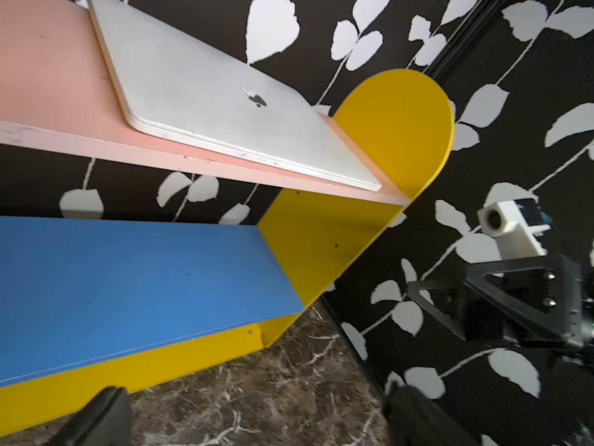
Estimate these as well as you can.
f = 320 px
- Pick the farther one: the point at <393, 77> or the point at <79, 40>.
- the point at <393, 77>
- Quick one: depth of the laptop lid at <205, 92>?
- 26.4 cm
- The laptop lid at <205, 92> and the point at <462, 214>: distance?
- 70.3 cm
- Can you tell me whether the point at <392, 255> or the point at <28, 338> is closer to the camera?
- the point at <28, 338>
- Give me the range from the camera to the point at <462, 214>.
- 79.1 cm
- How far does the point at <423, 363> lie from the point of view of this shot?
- 83.5 cm
